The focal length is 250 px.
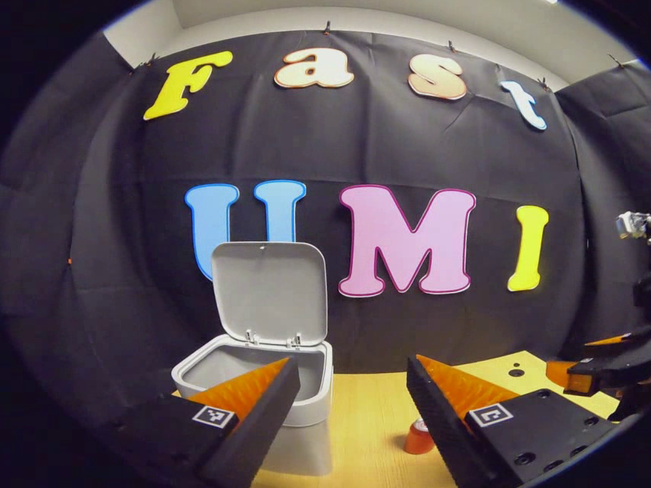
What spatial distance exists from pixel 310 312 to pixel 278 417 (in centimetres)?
29.8

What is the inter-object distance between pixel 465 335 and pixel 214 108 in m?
1.09

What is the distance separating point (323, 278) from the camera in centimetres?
38.1

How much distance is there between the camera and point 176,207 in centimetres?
60.0

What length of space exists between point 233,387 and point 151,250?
0.73m

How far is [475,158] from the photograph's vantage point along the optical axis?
54.9 cm

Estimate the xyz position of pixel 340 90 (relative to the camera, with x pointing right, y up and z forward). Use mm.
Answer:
(27, 486, 555)

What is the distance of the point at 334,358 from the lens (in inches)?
26.01

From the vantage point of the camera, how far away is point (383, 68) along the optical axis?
0.55m

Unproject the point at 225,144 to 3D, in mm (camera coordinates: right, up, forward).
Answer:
(-278, 302, 573)

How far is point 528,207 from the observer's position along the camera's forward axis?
1.783 ft

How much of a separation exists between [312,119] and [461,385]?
66.5cm

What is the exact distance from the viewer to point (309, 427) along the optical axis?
0.23 metres

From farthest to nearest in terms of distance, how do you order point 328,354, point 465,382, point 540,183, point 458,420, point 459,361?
point 459,361 > point 540,183 > point 328,354 > point 465,382 > point 458,420

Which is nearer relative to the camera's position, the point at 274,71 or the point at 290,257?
the point at 290,257

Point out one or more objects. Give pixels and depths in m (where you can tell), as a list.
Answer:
- red pop can (417, 439)
- wooden table (369, 423): 0.430 m
- grey desktop bin (299, 407): 0.220 m

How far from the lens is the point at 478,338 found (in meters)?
0.62

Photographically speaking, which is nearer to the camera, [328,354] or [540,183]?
[328,354]
